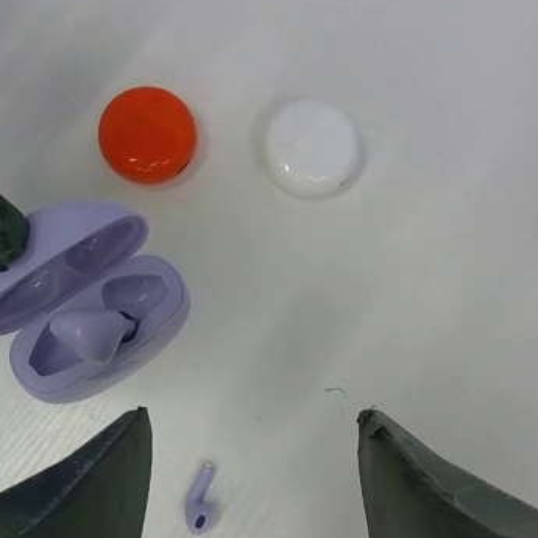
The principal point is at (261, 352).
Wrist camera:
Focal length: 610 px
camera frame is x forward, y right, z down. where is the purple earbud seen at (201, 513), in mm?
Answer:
(287, -28, 76)
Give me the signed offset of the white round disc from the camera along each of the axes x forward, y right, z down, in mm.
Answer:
(297, 25, -104)
